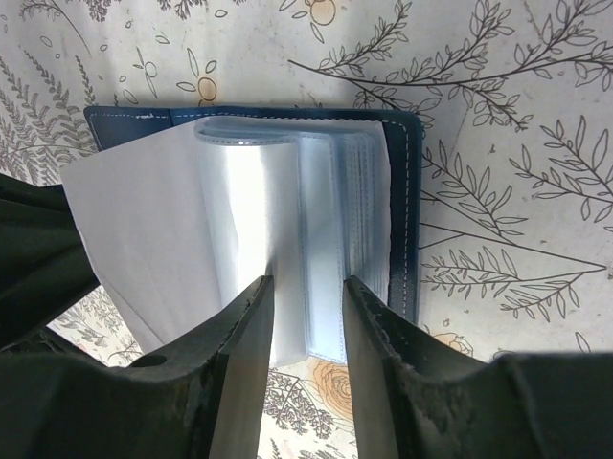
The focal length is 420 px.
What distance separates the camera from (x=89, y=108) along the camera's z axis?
20.7 centimetres

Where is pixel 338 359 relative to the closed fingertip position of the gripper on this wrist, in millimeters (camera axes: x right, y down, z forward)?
(13, 34, 22)

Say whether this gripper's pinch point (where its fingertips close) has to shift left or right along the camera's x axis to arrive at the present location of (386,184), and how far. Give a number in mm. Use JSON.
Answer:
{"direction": "right", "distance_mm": 26}

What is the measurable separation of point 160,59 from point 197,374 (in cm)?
15.0

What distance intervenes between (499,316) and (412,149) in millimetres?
64

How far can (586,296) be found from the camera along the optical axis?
0.122 metres

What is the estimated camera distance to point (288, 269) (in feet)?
0.506

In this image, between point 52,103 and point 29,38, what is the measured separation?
32 mm

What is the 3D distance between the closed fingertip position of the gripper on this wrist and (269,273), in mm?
15

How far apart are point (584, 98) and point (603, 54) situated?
0.011 metres

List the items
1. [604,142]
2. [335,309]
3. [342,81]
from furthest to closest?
[335,309] → [342,81] → [604,142]

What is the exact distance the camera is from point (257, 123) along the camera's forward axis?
0.483 feet

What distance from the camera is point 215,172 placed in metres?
0.143

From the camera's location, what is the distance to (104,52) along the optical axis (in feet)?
0.610

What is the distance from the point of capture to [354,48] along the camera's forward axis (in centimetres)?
12.9

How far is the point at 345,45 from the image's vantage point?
0.130 meters

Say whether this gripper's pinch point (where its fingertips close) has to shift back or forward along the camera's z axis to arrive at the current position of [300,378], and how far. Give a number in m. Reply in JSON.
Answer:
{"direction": "forward", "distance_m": 0.058}

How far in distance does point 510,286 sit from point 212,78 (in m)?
0.132

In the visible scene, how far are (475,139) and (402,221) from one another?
0.036m

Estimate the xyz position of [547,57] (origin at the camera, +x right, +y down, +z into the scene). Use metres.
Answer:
(0.061, -0.044, 0.105)

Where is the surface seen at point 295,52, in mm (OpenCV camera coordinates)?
(-4, -60, 139)

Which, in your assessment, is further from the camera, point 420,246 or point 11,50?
point 11,50

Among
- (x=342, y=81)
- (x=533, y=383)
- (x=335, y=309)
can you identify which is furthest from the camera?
(x=335, y=309)

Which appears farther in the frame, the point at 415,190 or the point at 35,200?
the point at 35,200

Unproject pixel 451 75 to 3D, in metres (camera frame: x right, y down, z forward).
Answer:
(0.041, -0.044, 0.118)

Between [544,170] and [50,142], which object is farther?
[50,142]

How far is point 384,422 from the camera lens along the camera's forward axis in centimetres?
6.7
